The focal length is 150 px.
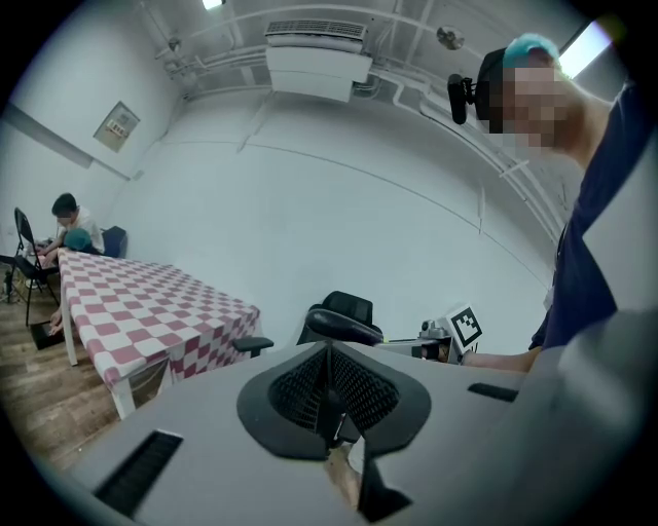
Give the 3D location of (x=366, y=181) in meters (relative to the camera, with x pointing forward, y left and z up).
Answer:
(1.239, -0.334, 0.719)

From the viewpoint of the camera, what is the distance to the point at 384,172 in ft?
4.122

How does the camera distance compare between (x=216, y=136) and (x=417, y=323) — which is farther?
(x=216, y=136)

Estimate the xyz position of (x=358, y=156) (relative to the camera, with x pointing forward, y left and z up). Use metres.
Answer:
(1.261, -0.280, 0.996)

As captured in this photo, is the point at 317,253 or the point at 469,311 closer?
the point at 469,311

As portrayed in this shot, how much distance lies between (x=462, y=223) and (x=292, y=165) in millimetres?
1729

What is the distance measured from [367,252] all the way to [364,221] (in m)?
0.253

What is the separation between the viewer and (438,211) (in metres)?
1.245

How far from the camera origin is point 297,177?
47.97 inches

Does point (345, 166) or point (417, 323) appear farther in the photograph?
point (345, 166)

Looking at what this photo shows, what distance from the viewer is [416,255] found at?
1.195m

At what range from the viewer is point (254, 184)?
1.199 m

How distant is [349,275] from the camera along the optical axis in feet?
3.798

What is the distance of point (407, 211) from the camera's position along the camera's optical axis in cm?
122.9

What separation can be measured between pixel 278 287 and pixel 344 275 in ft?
1.677

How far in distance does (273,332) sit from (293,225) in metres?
0.845

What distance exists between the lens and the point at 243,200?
1.181 meters
